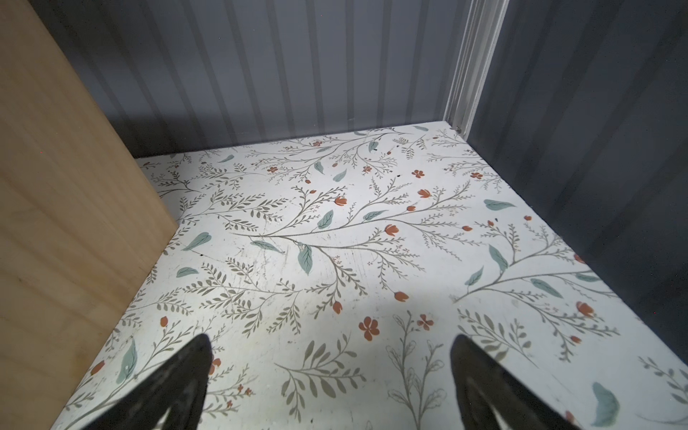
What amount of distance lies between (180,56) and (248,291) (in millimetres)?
359

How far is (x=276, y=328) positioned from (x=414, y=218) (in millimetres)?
181

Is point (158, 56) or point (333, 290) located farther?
point (158, 56)

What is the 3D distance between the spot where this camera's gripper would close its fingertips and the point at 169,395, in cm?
5.2

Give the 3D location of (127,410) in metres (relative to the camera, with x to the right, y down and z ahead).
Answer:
(-0.050, 0.046, 0.059)

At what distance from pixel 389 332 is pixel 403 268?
0.061 m

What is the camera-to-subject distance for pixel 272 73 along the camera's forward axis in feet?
1.304

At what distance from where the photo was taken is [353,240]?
0.861 feet

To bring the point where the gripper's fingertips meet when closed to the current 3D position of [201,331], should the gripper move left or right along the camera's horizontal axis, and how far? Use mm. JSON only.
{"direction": "left", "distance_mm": 110}

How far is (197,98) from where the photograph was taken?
41.0 centimetres

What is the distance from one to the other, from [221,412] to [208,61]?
0.423 meters

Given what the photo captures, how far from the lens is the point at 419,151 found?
0.372m

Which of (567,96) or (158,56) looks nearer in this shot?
(567,96)

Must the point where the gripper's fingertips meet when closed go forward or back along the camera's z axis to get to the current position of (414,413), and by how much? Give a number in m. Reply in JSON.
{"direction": "forward", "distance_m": 0.064}

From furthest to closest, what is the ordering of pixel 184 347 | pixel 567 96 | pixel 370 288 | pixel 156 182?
pixel 156 182 > pixel 567 96 > pixel 370 288 > pixel 184 347

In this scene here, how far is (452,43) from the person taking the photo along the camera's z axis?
1.286 ft

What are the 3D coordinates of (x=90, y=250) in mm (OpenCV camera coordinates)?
(-193, 31, 193)

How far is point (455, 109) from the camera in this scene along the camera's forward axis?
17.67 inches

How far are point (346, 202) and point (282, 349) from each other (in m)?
0.170

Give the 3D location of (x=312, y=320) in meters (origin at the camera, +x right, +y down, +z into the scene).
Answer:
(-0.016, 0.089, 0.206)

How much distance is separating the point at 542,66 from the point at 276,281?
1.284ft

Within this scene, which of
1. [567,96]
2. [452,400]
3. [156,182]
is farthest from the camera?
[156,182]

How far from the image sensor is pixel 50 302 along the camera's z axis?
0.550ft

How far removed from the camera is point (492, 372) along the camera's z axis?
0.073 metres

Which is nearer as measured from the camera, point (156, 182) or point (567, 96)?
point (567, 96)

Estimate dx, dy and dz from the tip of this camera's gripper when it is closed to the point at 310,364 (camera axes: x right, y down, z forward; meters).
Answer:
(-0.015, 0.060, 0.089)

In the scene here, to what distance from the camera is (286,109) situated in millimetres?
437
